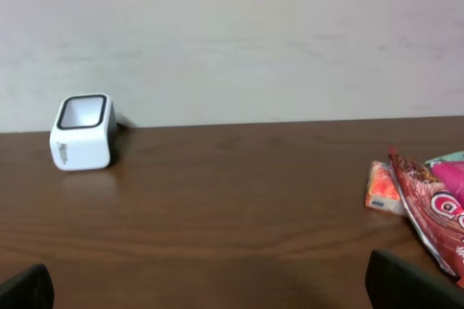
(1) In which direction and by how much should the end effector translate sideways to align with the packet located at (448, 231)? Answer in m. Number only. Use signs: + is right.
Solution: 0.236
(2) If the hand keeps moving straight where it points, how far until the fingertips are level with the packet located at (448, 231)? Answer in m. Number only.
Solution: 0.175
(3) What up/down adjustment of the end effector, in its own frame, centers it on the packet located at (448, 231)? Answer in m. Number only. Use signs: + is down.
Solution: 0.104
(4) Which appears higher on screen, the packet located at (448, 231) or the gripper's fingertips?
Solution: the packet located at (448, 231)
